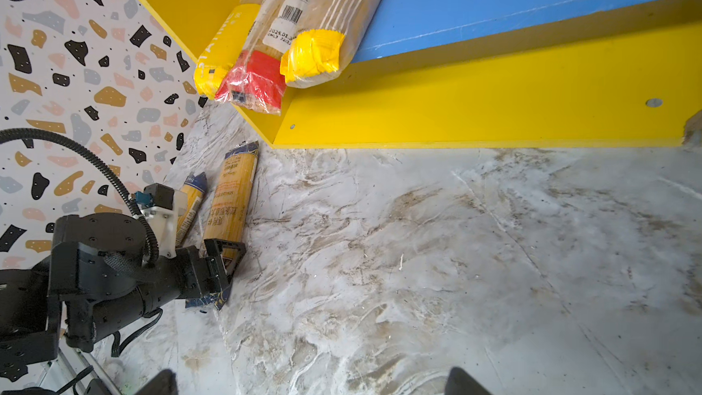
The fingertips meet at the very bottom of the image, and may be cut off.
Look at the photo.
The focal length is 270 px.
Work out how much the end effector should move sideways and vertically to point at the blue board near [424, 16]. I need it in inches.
4 right, 5 up

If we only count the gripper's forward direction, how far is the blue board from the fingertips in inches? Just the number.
9

